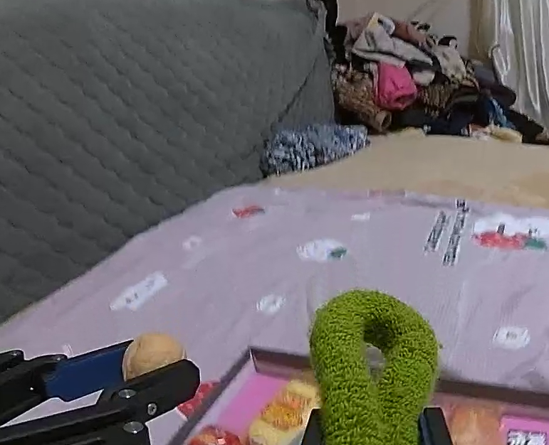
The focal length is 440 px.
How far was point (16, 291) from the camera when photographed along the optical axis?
663 millimetres

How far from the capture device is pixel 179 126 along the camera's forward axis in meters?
1.031

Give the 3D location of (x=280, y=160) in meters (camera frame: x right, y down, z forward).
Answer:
(0.014, -0.177, 1.241)

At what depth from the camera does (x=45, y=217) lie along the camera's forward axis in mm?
730

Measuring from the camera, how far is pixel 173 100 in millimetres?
1016

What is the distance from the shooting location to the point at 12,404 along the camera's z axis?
162 mm

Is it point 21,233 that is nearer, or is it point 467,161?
point 21,233

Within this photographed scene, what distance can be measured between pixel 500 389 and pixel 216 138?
3.194 feet

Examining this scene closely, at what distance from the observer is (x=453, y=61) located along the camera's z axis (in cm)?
180.0

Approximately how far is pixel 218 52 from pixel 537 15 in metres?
1.771

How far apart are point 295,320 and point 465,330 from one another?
7.19 inches

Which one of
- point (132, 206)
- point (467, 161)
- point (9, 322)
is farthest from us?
point (467, 161)

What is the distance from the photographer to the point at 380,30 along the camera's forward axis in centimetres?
182.3

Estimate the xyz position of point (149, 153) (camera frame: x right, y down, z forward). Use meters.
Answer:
(-0.283, -0.160, 0.954)

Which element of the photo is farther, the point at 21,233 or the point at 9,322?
the point at 21,233

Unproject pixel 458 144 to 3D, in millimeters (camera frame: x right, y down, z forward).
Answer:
(584, -274, 1336)

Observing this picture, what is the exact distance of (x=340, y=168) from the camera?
1.165m

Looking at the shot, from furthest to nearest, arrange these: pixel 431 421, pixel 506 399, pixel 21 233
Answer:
pixel 21 233
pixel 506 399
pixel 431 421

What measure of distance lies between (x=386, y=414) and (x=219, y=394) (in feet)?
0.967

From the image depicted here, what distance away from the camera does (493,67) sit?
6.805 ft

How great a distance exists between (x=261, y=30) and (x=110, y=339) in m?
1.154

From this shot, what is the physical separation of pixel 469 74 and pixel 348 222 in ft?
4.882
